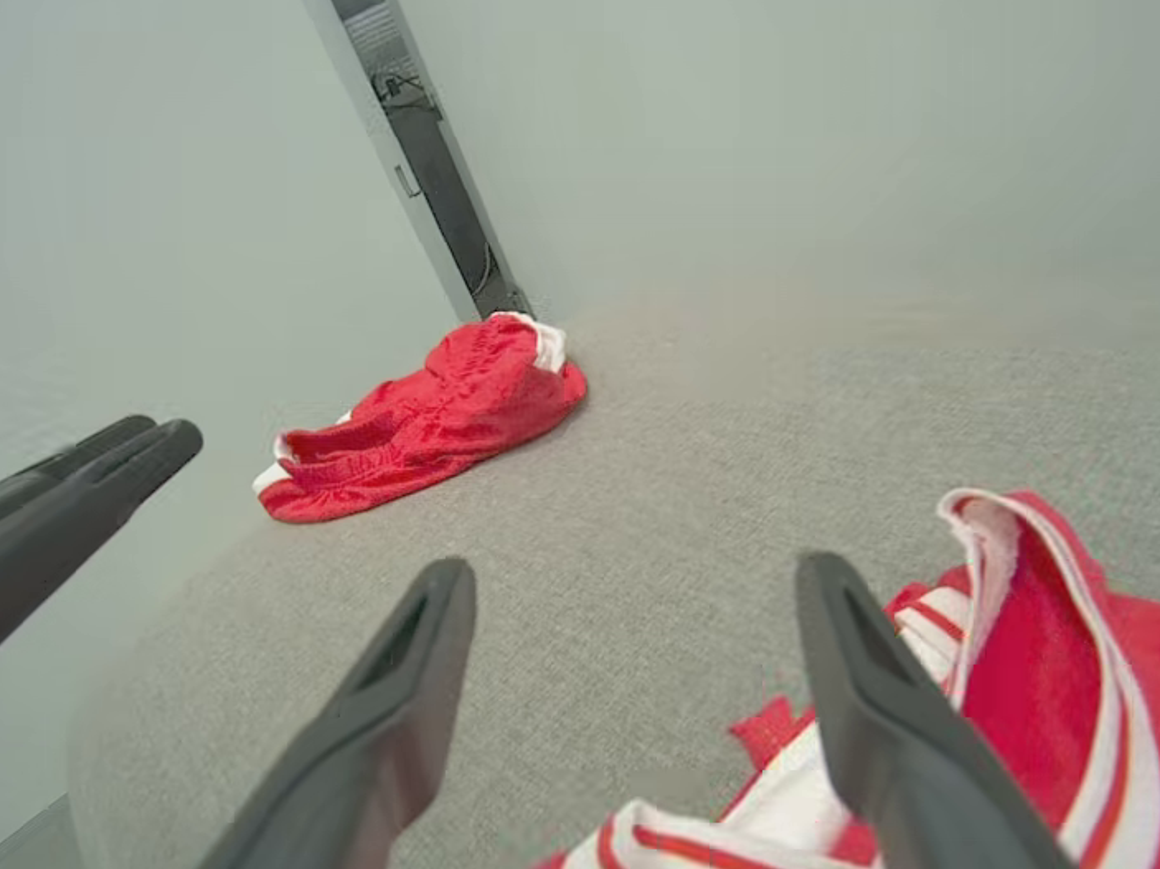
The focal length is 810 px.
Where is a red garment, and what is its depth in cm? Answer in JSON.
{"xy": [497, 385], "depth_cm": 41.9}
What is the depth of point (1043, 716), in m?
0.18
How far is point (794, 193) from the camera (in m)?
0.83
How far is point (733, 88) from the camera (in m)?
0.80
